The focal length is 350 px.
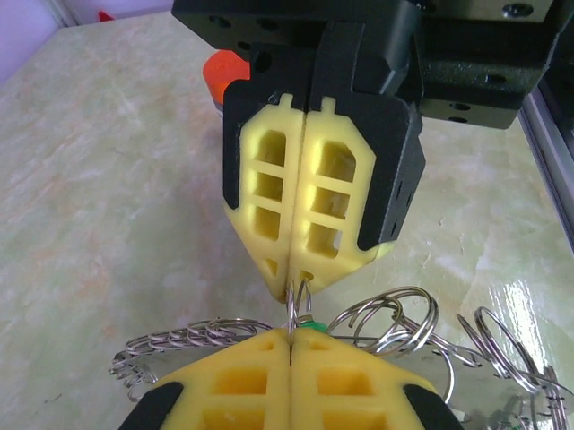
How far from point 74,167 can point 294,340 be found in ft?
1.299

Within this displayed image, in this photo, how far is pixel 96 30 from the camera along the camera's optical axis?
24.72 inches

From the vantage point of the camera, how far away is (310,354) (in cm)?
7.5

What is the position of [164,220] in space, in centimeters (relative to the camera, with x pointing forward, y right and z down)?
(31.2, -10.9, 0.5)

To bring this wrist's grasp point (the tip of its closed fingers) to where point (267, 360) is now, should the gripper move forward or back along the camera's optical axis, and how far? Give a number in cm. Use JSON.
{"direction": "back", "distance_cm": 2.3}

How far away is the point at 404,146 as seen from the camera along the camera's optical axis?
0.268ft

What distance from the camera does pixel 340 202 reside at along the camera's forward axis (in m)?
0.102

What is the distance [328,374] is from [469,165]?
0.864ft

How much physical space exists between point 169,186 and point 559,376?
32.0cm

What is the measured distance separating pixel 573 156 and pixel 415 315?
0.190 metres

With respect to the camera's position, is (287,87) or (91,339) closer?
(287,87)

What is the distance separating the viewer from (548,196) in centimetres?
25.2

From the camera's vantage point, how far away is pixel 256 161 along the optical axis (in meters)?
0.104

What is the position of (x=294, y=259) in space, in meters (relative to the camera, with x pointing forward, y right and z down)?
(0.107, 0.002, 0.014)

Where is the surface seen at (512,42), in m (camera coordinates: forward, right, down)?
(0.089, 0.057, -0.044)

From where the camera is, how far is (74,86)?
1.673ft

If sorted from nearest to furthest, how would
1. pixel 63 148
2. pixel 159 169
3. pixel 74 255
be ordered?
1. pixel 74 255
2. pixel 159 169
3. pixel 63 148

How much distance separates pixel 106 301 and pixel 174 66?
0.347m

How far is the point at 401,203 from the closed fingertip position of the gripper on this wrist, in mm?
46

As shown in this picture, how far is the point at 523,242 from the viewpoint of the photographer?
0.234 meters

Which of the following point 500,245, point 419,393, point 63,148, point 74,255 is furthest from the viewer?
point 63,148

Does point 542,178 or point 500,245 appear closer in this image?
point 500,245

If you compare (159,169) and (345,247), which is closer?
(345,247)

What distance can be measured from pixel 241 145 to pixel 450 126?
10.59 inches

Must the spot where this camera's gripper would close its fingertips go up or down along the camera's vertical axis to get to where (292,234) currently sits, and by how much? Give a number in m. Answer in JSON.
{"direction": "up", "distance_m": 0.024}

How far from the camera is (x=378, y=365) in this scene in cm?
7.1

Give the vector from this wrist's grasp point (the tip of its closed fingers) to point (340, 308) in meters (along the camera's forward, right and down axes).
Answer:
(0.137, 0.034, 0.032)
